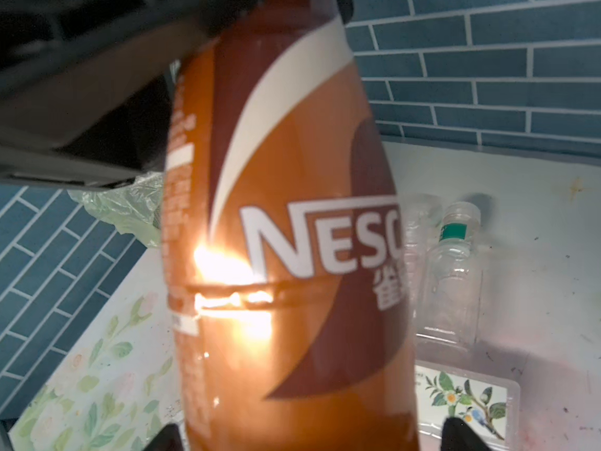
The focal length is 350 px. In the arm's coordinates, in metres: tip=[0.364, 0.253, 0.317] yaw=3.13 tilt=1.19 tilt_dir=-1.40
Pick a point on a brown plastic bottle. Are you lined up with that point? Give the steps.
Brown plastic bottle: at (287, 288)
Going straight down, the gripper lands at: (304, 439)
Offset right in the image ~ 0.017 m, ignoring height (the point only appears left of the landing spot because of the viewpoint)
Offset up in the image ~ 0.016 m
Image right, in the arm's axes = (cos(yaw), sin(yaw)) = (cos(3.13), sin(3.13)) = (-1.000, 0.012)
Image up, in the arm's axes = (-sin(yaw), cos(yaw)) = (-0.012, -1.000)
Move = offset right * image right + offset up * image up = 0.017 * (-1.000, 0.012) + 0.016 * (-0.012, -1.000) = (-0.017, -0.016) m
Target = tip + move = (0.364, 0.253) + (-0.017, -0.016) = (0.347, 0.237) m
Length of the move = sqrt((-0.017)**2 + (-0.016)**2) = 0.023 m
Lined up (within 0.02 m)? 0.023 >= 0.02, so no
